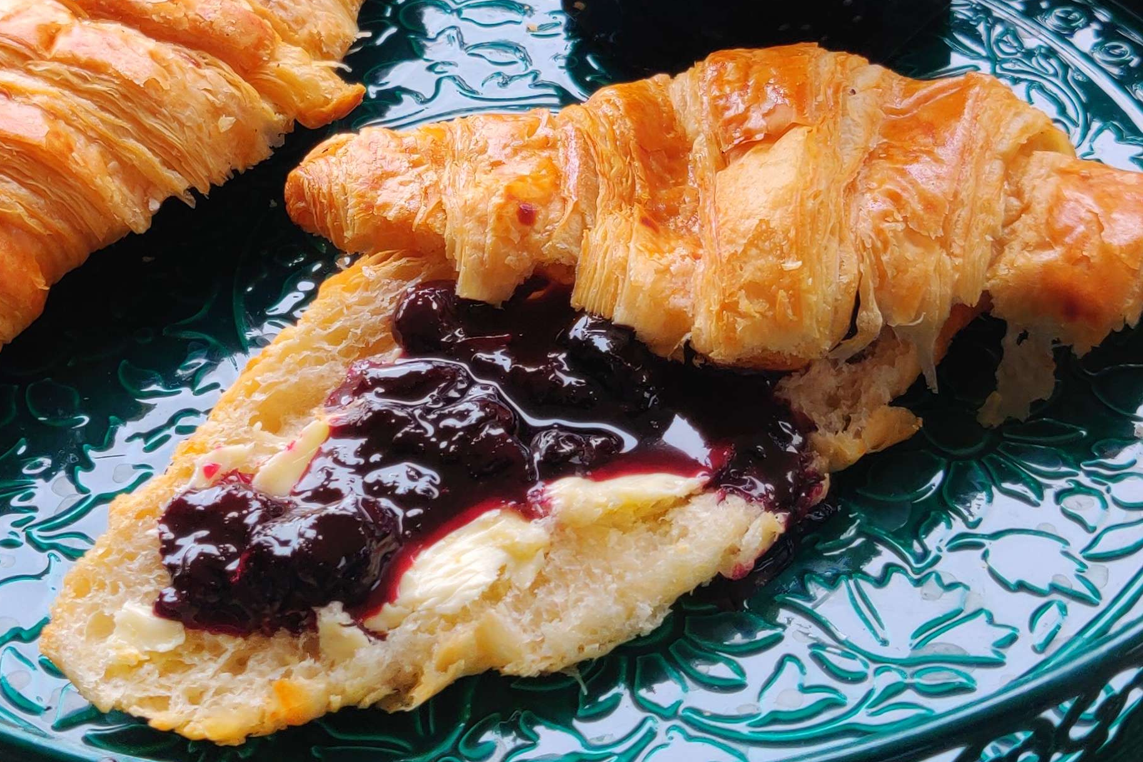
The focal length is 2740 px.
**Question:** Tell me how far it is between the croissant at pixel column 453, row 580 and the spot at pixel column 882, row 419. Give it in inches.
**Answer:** 2.7 inches

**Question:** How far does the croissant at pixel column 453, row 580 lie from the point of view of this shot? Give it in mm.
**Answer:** 377 millimeters

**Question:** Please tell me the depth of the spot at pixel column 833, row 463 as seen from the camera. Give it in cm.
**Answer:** 39.5 centimeters

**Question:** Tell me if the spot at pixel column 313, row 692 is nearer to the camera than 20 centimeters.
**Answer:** Nope

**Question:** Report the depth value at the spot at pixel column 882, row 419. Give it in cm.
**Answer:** 39.9 centimeters

